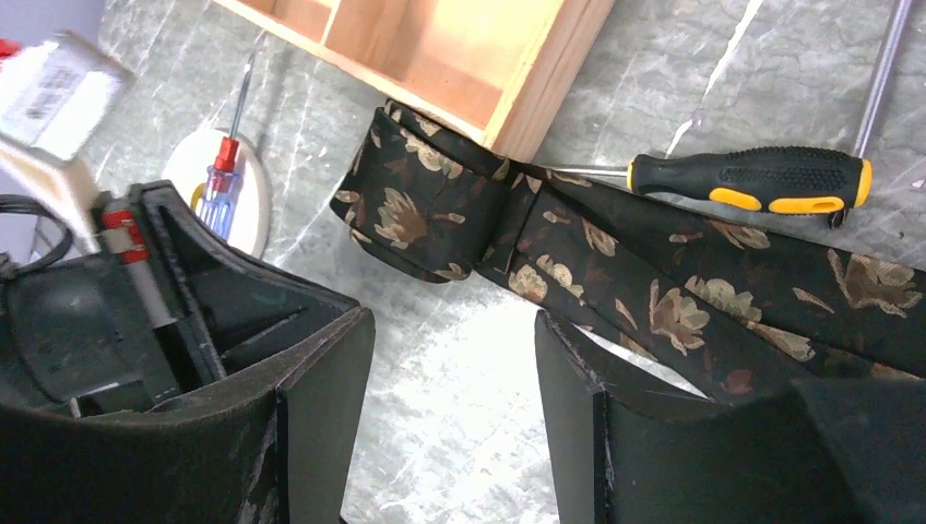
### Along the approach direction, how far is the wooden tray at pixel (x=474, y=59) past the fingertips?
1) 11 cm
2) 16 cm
2)

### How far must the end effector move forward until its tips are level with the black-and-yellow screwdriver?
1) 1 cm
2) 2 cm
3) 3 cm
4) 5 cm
4)

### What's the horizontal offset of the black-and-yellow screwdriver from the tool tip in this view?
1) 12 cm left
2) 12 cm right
2)

